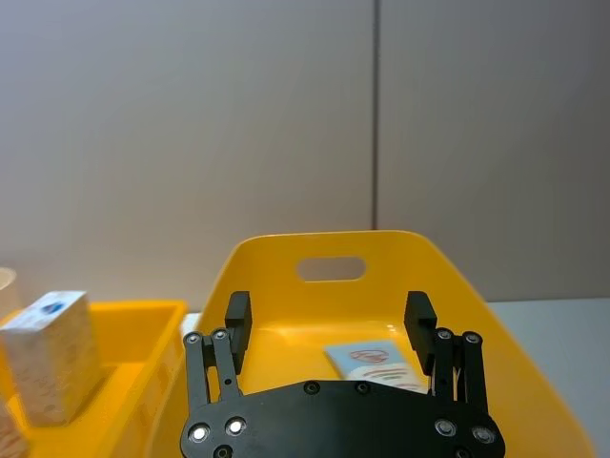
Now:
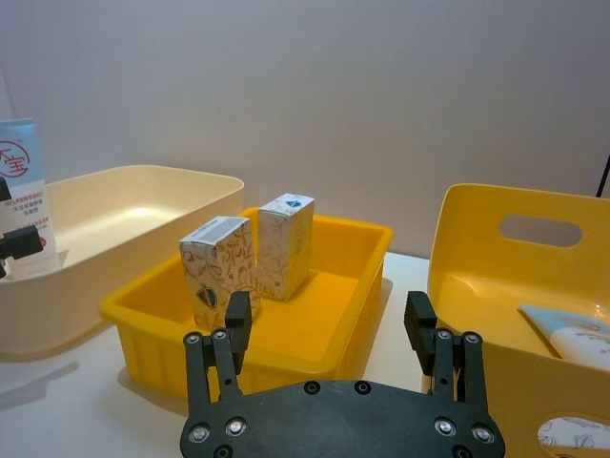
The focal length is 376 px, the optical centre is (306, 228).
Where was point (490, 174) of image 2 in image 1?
[280, 220]
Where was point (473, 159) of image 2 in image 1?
[261, 209]
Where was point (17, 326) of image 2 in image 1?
out of view
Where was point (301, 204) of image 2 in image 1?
[64, 306]
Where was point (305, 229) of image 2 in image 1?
[78, 330]
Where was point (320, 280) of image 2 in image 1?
[119, 374]
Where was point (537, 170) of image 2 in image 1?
[319, 210]
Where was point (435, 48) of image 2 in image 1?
[196, 105]
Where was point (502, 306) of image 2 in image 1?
[312, 350]
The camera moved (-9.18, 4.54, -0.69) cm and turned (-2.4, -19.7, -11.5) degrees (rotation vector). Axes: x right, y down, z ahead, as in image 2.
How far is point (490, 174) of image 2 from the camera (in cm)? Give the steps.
Match in image 1: (280, 220)
Lens distortion: small
Without the rotation = (280, 220) rotated by (2.4, 19.7, 11.5) degrees = (415, 212)
Parallax in x = 415 - 490 = -75 px
Pixels from centre = 415 - 306 = 109 px
Depth = (focal length × move right - pixels from centre × move ahead) / parallax = (376 × (-9.18) - 109 × (-0.69)) / (-75) = (-3451.68 - (-75.21)) / (-75) = -3376.47 / (-75) = 45.0 cm
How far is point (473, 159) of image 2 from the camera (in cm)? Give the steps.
Match in image 1: (261, 209)
Lens distortion: small
Without the rotation = (261, 209) rotated by (2.4, 19.7, 11.5) degrees = (398, 197)
Parallax in x = 398 - 473 = -75 px
Pixels from centre = 398 - 306 = 92 px
Depth = (focal length × move right - pixels from centre × move ahead) / parallax = (376 × (-9.18) - 92 × (-0.69)) / (-75) = (-3451.68 - (-63.48)) / (-75) = -3388.2 / (-75) = 45.2 cm
